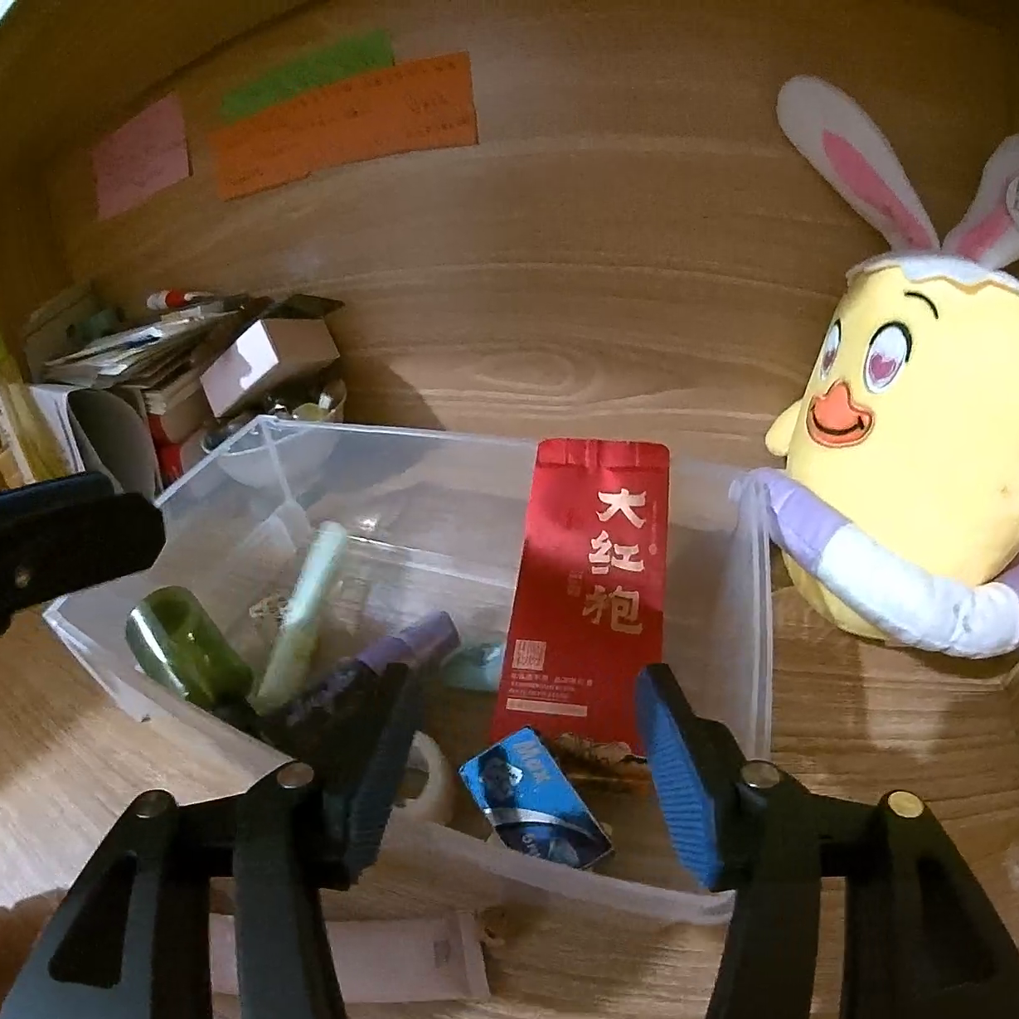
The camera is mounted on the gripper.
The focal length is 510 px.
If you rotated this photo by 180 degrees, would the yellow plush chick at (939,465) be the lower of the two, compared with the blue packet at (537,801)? yes
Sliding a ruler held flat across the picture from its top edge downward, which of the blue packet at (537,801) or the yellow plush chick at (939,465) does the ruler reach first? the yellow plush chick
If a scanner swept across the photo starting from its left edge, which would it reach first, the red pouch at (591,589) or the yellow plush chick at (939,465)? the red pouch
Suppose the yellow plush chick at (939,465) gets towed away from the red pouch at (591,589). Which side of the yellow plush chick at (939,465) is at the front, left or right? right
